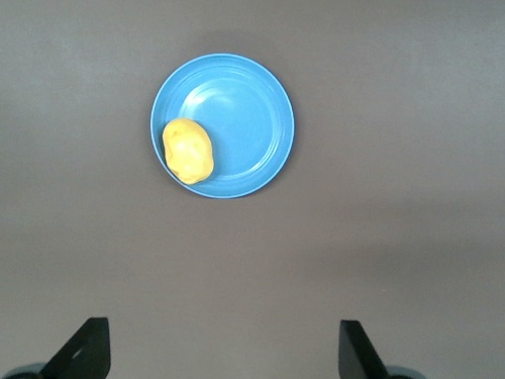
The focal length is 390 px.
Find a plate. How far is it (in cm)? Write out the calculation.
Position in the image: (223, 91)
Edges: (150, 125), (293, 125)
Apparent size = 293 - 150 = 143 px
True size ≈ 19.9 cm
Distance from the camera = focal length * true size / apparent size = 390 * 19.9 / 143 = 54.3 cm
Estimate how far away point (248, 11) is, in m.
0.54
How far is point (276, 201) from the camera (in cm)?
58.2
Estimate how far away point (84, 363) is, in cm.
12.7
